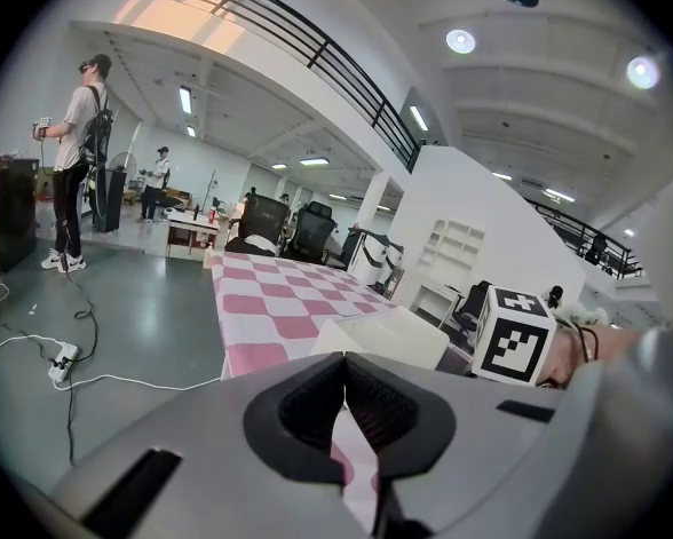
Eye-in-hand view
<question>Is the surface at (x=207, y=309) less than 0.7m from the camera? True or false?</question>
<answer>false</answer>
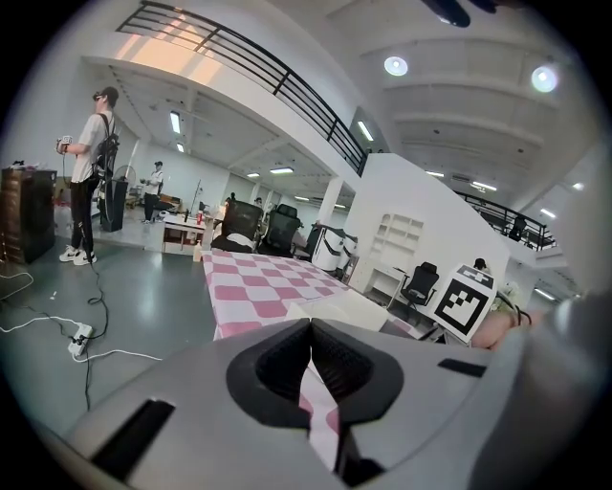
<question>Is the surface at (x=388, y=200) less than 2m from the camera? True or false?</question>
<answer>false</answer>
